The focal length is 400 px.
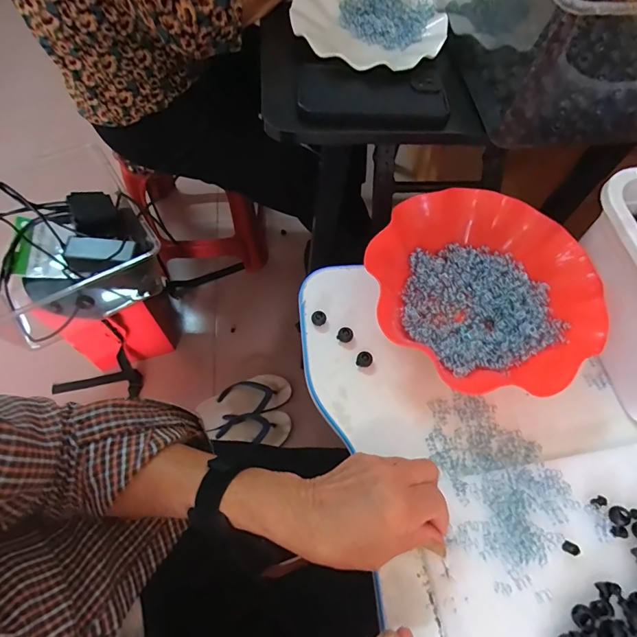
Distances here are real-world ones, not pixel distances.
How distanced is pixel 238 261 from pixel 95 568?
0.935 meters

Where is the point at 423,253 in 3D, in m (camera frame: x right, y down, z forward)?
(0.117, -0.073, 0.451)

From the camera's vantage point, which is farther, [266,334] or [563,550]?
[266,334]

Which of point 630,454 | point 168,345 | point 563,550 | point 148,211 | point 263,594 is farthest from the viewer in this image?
point 168,345

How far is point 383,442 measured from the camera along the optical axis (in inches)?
14.83

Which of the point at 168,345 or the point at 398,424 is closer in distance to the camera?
the point at 398,424

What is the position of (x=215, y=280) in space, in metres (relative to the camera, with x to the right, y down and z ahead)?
(-0.306, -0.114, 1.199)

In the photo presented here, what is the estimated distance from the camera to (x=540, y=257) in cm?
43.7

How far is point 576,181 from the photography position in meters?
0.596

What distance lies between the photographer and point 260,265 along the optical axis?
46.83 inches

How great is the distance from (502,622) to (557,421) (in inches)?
7.12

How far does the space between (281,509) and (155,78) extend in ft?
2.254

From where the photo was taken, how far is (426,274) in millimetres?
446

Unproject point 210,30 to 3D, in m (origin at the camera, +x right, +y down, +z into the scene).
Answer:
(-0.126, -0.334, 0.467)

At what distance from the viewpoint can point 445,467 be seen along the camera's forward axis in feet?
1.199

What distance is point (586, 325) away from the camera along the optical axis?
1.271 feet

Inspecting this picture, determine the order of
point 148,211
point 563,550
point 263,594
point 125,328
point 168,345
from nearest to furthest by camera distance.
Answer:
1. point 563,550
2. point 263,594
3. point 148,211
4. point 125,328
5. point 168,345

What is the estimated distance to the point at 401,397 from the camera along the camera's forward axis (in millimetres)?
398

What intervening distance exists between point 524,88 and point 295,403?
0.809m

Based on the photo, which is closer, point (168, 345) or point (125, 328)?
point (125, 328)

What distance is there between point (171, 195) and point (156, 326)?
1.681ft

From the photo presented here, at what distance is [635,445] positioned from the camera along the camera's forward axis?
1.258 feet

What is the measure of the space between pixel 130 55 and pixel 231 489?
0.678 meters
